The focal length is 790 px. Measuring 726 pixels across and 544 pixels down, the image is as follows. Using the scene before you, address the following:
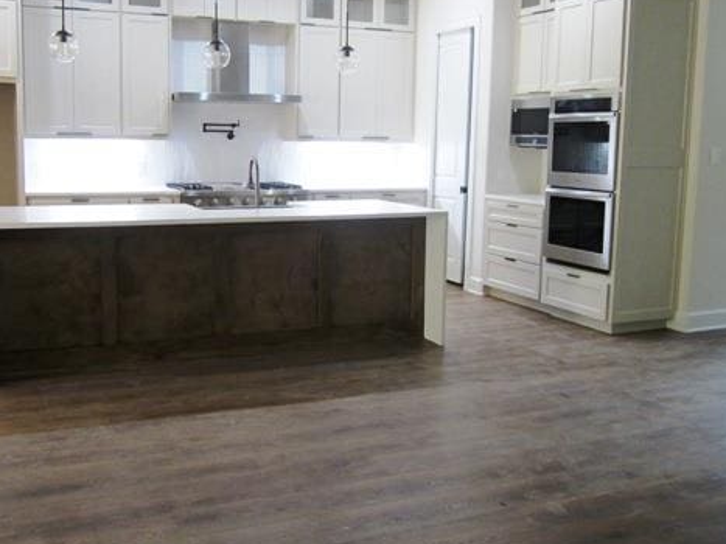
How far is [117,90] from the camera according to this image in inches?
269

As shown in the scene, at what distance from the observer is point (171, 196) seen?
22.5 ft

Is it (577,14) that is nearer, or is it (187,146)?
(577,14)

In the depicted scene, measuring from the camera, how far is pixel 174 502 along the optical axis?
301 cm

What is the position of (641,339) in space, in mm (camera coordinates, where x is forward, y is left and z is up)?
(5797, -1976, -480)

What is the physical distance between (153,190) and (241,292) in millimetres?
2371

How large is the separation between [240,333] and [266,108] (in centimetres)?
335

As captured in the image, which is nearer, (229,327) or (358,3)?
(229,327)

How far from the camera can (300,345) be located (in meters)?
5.22

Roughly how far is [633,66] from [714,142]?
89 centimetres

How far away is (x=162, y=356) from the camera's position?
489 centimetres

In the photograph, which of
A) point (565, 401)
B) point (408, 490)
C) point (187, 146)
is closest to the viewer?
point (408, 490)

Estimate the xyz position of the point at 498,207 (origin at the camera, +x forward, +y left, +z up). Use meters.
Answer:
(6.93, -1.16, 0.56)

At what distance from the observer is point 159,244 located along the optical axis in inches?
186

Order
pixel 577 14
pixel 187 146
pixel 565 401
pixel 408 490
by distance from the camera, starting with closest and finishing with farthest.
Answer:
1. pixel 408 490
2. pixel 565 401
3. pixel 577 14
4. pixel 187 146

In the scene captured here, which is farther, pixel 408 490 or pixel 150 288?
pixel 150 288

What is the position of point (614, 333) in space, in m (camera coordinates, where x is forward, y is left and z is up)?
(5.89, -1.82, -0.44)

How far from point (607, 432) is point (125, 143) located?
5.13 m

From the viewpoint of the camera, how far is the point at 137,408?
13.3ft

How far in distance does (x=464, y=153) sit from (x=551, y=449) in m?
4.12

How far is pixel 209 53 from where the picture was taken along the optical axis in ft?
15.4

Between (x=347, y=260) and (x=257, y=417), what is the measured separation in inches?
63.0

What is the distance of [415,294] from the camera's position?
17.9 feet
